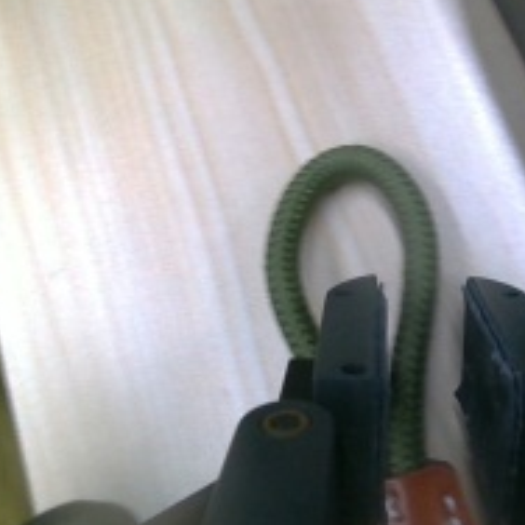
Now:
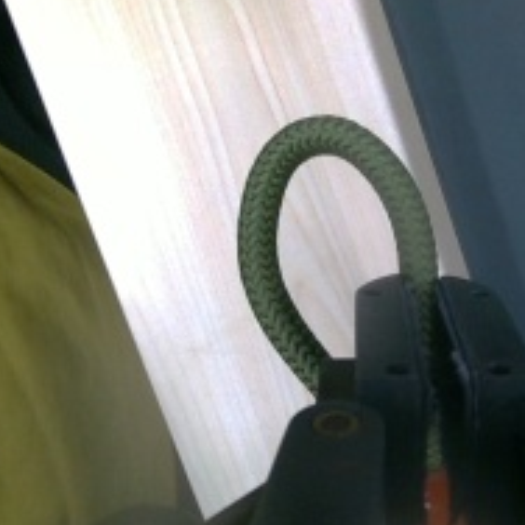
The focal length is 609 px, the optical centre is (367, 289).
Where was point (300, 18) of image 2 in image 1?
[357, 47]
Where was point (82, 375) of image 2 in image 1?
out of view
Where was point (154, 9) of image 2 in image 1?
[139, 65]
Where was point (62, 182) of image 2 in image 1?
hidden
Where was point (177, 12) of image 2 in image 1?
[171, 64]
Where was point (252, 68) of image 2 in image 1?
[281, 130]
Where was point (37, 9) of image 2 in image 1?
out of view
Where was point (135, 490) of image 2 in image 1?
out of view
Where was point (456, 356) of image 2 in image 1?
on the gripper
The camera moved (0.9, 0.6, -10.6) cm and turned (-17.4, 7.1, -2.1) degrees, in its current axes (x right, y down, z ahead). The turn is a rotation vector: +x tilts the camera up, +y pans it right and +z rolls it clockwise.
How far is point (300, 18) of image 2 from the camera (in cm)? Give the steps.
Match in image 1: (357, 47)
Lens distortion: small
Without the rotation = (357, 47) rotated by (17.4, -7.1, 2.1) degrees = (285, -212)
Shift in y = -212 - 18 = -230 px
Pixels from centre = -212 - 289 = -501 px
Depth = (focal length * move down - pixels from centre * move ahead) / shift = (609 * 0.6 - (-501) * (-10.6)) / (-230) = (365.4 - 5310.6) / (-230) = -4945.2 / (-230) = 21.5 cm
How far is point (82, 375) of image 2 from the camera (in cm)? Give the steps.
Match in image 1: out of view, so can't triangulate
Estimated depth: about 28.2 cm
